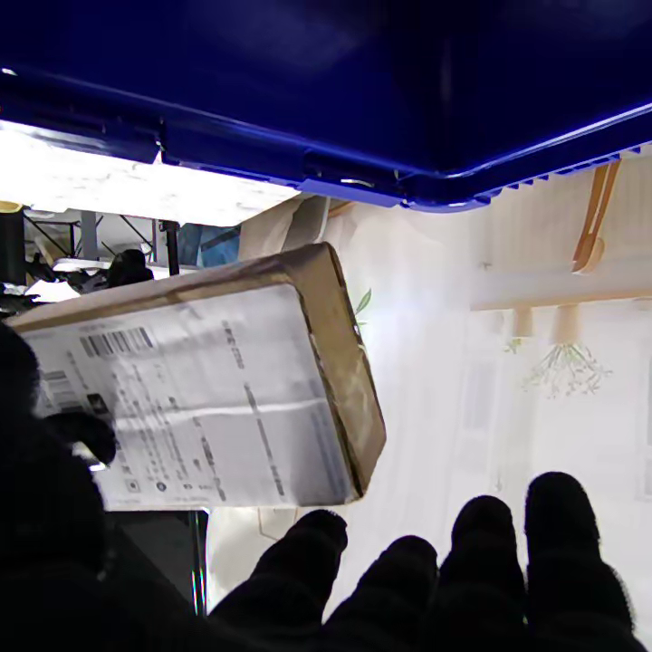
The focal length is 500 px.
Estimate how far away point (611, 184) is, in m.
0.597
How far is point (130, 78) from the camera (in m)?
0.194
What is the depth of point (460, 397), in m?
0.681
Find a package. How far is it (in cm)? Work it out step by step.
Position in the image: (211, 356)
Edge pixels: (175, 276), (225, 505)
Apparent span = √((225 - 175)² + (505 - 276)²) = 234 px
Actual span ≈ 8.4 cm
Depth = focal length · actual span / apparent span = 500 · 8.4 / 234 = 17.9 cm
